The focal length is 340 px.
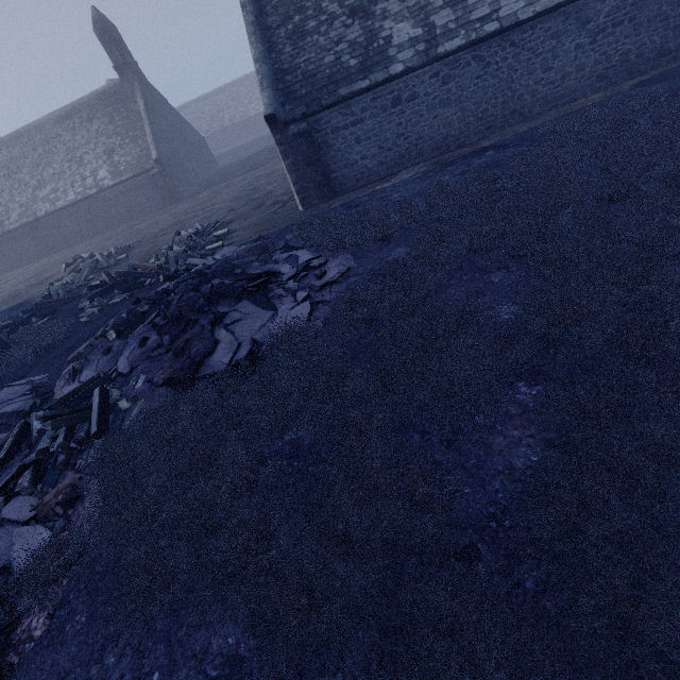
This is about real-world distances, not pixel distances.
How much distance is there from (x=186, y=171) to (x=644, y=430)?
3571cm

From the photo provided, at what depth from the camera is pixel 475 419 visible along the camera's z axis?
12.3ft

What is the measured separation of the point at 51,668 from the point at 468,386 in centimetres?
530

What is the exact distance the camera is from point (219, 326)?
7.08 m

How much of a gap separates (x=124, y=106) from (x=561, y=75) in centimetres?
3120

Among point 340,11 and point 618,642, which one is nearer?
point 618,642

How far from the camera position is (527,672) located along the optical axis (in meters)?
2.15

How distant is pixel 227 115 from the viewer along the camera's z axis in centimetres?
6406

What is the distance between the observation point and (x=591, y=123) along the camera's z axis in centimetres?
881

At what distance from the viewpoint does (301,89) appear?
11570mm

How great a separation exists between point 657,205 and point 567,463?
515 centimetres

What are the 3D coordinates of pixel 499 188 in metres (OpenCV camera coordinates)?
(3.61, -3.41, 7.67)

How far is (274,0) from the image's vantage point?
40.1ft

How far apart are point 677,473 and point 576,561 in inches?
43.5

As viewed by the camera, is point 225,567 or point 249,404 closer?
point 225,567

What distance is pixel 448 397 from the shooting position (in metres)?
4.10

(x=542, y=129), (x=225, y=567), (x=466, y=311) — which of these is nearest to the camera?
(x=225, y=567)

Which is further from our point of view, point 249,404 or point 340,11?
point 340,11

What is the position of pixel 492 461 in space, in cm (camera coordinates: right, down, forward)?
(158, 126, 352)

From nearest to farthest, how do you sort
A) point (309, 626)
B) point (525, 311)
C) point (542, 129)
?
point (309, 626)
point (525, 311)
point (542, 129)

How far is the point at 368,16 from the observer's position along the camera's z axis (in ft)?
37.4

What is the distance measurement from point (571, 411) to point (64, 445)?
23.7ft

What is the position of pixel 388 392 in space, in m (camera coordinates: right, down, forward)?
(0.63, 0.69, 4.43)
